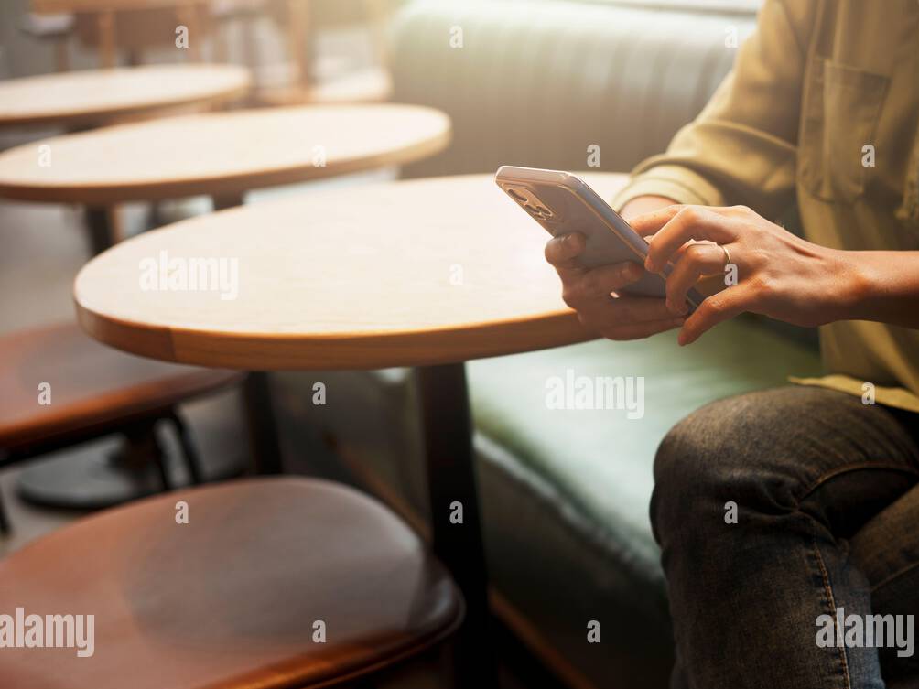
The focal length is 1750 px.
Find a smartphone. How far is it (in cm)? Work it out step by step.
Pixel: (587, 219)
Endpoints: (501, 166), (697, 305)
Span in the image = √((697 − 501)² + (305 − 166)²) = 240 px
Actual span ≈ 14.0 cm
Depth = focal length × actual span / span in the image = 1750 × 14.0 / 240 = 102.1 cm
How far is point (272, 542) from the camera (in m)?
1.262
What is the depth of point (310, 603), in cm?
118.4
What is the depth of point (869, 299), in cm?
99.4
